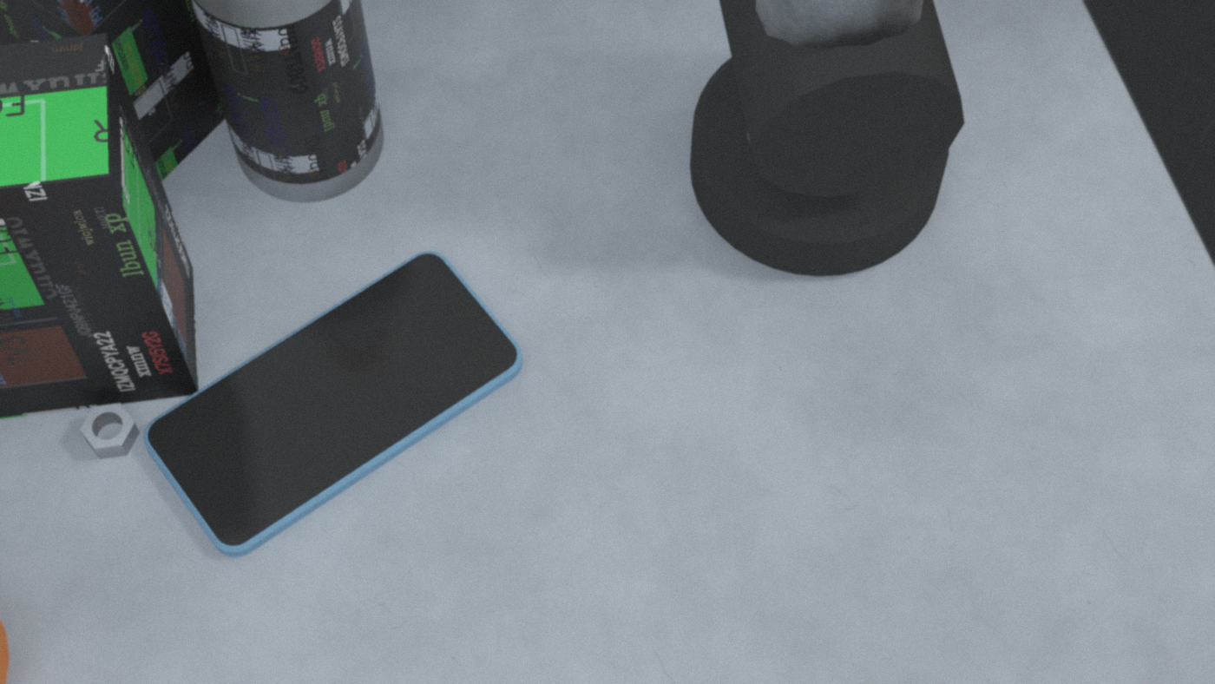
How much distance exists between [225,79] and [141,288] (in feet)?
0.349

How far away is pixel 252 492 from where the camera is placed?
2.608 feet

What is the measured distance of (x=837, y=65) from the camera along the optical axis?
29.13 inches

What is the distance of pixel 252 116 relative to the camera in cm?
81.8

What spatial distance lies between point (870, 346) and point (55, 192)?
34.2cm

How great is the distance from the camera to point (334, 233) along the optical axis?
0.863 meters

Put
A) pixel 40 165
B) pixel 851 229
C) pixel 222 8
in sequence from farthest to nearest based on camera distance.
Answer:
pixel 851 229 > pixel 222 8 > pixel 40 165

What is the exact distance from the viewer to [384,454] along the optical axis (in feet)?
2.637

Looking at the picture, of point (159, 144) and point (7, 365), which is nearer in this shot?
point (7, 365)

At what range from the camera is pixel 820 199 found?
829 mm

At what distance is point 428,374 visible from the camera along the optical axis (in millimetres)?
820

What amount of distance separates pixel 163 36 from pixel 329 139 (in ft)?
0.260

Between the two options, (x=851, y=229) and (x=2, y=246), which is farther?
(x=851, y=229)

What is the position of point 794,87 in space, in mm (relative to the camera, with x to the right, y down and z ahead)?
(70, -96, 745)

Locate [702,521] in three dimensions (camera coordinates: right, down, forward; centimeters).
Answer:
(3.8, 7.2, 79.8)

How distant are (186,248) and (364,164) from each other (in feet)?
0.281

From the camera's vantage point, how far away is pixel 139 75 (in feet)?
2.673

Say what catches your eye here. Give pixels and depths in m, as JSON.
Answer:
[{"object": "phone", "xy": [331, 403], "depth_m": 0.814}]
